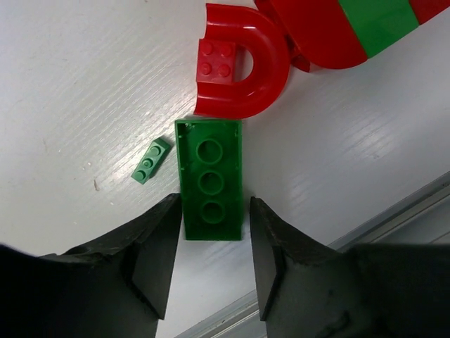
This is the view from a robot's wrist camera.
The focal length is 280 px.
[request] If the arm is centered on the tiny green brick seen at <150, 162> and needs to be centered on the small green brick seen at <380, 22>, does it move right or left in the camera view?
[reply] right
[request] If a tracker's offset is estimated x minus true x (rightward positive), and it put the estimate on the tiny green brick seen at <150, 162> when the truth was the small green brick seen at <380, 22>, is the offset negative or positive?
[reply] negative
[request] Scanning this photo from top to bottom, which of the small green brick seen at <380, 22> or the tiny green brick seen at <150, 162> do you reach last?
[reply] the tiny green brick
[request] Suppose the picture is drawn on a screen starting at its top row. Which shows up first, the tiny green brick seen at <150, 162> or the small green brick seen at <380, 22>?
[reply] the small green brick
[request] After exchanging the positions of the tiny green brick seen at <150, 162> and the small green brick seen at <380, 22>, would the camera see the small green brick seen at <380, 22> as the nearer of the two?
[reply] no
